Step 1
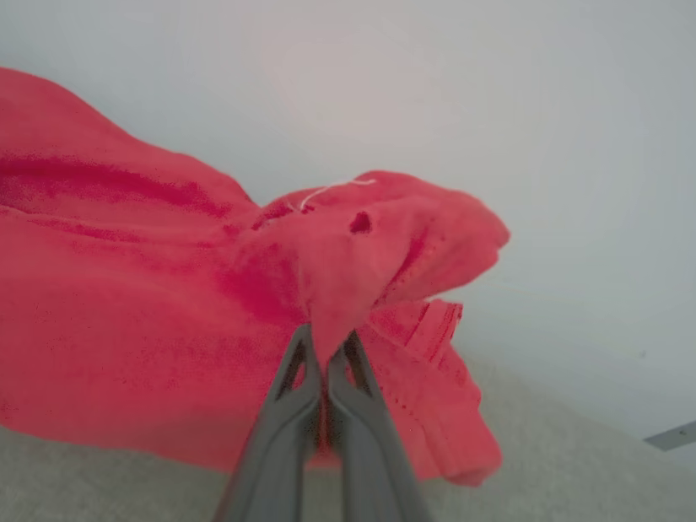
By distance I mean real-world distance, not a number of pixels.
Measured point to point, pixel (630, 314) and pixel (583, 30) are 255 mm apart.
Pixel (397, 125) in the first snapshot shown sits 316 mm from the camera.
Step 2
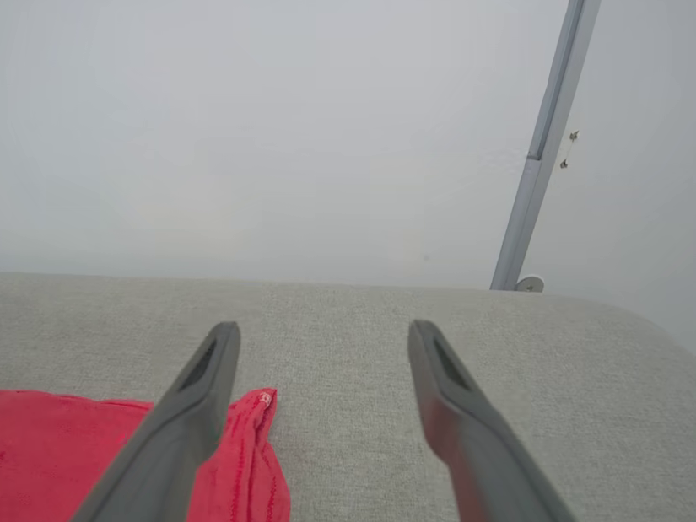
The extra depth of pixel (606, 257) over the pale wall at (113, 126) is 158 mm.
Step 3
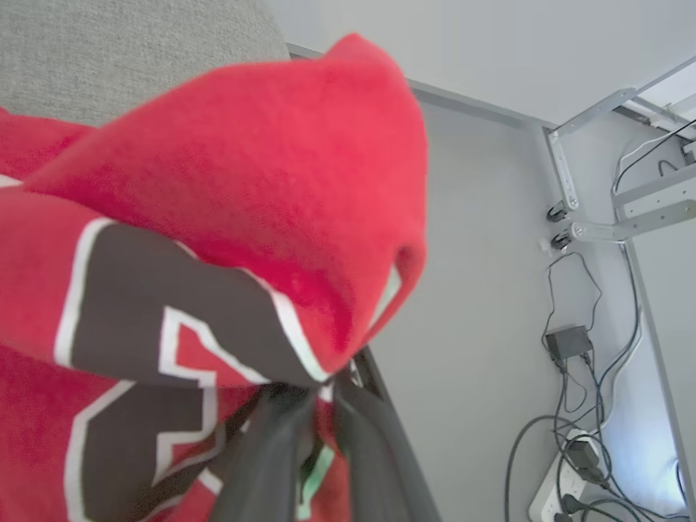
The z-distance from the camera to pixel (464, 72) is 743 mm.
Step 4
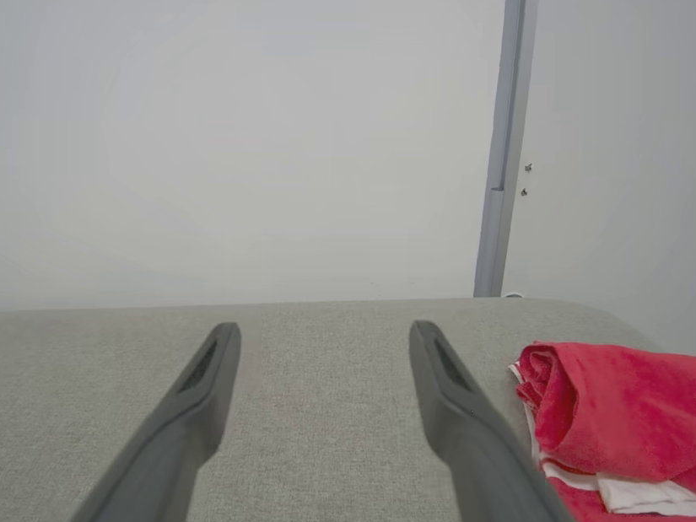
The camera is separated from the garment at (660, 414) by 261 mm.
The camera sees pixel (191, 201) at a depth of 612 mm.
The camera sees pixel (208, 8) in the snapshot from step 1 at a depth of 286 mm.
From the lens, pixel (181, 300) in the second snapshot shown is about 388 mm away.
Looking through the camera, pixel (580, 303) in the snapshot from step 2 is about 450 mm away.
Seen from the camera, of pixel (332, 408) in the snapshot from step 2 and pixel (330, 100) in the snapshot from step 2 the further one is pixel (330, 100) in the snapshot from step 2.
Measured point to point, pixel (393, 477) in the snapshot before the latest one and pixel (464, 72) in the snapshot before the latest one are 797 mm apart.
